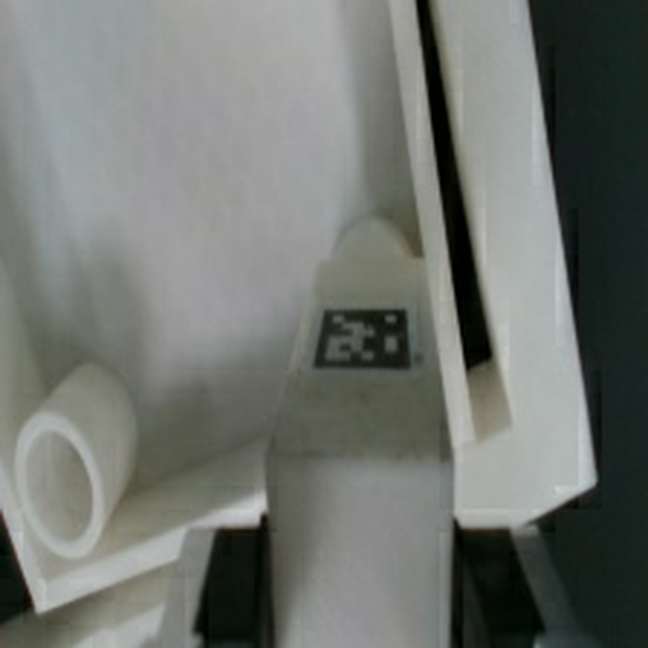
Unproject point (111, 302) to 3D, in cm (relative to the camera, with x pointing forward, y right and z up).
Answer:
(16.9, -8.0, 0.3)

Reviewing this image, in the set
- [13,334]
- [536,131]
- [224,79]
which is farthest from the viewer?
[13,334]

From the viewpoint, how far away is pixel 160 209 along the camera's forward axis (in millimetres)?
160

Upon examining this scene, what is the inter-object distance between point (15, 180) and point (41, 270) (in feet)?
0.065

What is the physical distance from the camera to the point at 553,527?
0.170 metres

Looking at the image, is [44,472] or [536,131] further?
[44,472]

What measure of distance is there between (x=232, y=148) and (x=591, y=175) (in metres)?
0.117

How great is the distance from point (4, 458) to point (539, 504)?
0.178m

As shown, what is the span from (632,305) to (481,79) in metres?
0.078

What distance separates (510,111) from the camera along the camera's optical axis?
118 millimetres

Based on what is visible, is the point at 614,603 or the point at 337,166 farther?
the point at 614,603

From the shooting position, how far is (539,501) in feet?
0.455

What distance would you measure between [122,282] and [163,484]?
47 mm

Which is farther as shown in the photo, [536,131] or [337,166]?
[337,166]

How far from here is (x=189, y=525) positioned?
152 millimetres

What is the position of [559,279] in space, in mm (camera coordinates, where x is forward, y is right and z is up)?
(125, 63, 6)

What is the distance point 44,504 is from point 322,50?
0.132m

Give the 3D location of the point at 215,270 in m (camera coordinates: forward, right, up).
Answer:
(0.162, -0.040, 0.010)

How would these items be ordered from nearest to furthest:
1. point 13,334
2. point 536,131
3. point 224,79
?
point 536,131
point 224,79
point 13,334

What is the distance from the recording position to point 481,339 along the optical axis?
6.02 inches

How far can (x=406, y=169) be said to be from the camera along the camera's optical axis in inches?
5.84

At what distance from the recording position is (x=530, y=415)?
13.3 centimetres

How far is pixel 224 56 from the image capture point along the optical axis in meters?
0.148
